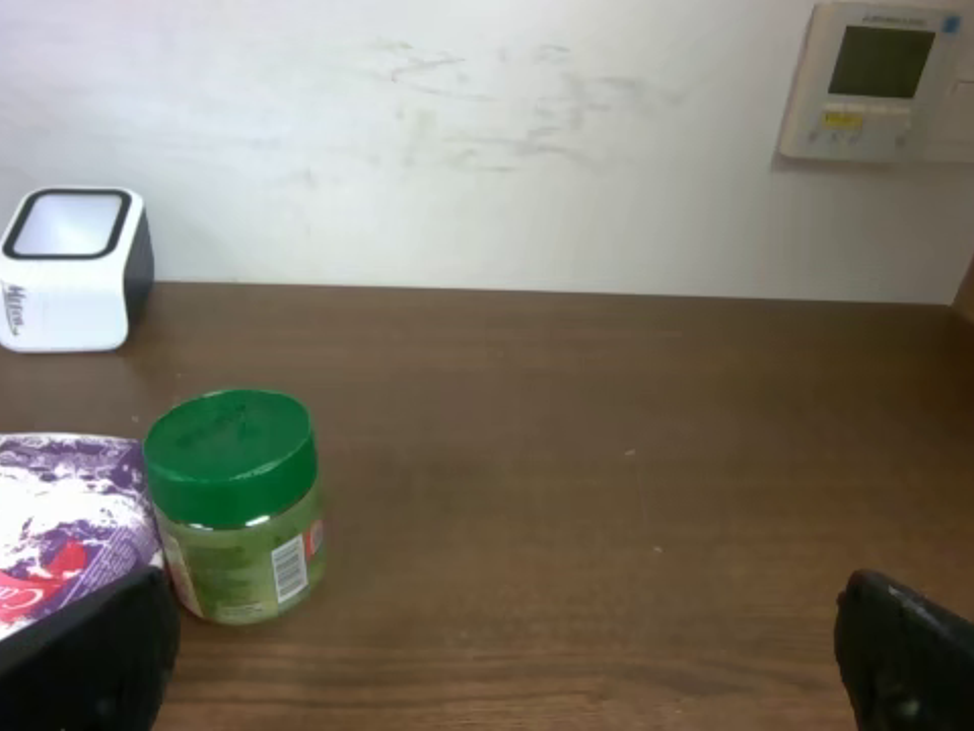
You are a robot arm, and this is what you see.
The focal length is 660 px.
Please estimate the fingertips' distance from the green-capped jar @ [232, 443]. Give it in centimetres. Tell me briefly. Roughly 20.1 centimeters.
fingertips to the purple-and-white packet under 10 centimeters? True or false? false
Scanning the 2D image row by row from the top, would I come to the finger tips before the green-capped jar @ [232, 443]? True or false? False.
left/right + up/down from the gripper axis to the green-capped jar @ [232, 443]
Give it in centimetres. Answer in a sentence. Move the gripper 10.9 centimeters left and 6.9 centimeters down.
